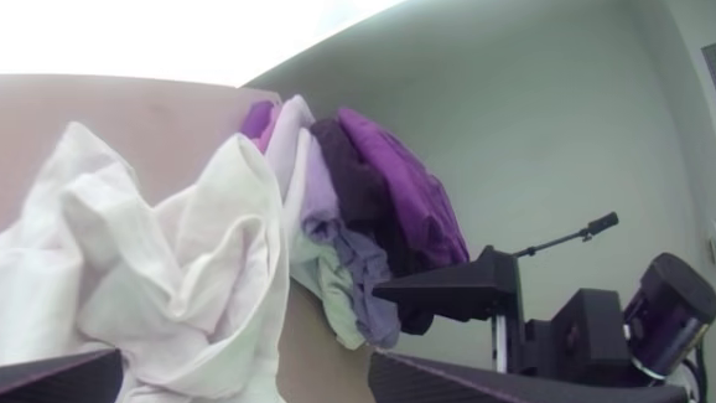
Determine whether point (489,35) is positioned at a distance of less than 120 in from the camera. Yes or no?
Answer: Yes.
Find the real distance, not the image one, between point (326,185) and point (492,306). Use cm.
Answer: 22.5
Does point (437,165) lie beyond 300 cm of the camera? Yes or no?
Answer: No.
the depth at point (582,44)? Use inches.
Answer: 57.7
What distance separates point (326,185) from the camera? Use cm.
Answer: 43.7
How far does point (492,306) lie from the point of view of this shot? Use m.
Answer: 0.267
